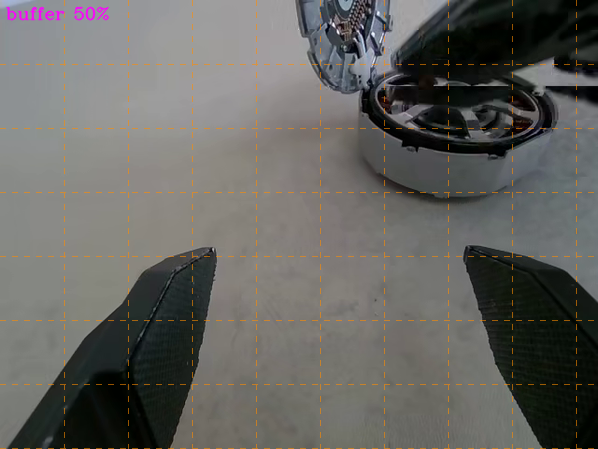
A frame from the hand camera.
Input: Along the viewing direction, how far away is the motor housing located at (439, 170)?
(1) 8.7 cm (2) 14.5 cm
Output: 2
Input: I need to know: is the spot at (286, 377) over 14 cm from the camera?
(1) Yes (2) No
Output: 2
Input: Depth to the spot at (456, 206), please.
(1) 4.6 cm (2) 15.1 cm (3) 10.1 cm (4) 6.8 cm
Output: 2
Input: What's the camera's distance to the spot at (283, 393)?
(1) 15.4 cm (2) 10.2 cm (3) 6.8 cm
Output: 2
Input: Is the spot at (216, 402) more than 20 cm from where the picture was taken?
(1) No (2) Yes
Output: 1
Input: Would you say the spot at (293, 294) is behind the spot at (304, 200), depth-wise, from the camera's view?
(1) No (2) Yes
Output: 1
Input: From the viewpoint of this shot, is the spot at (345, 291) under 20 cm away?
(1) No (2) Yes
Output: 2
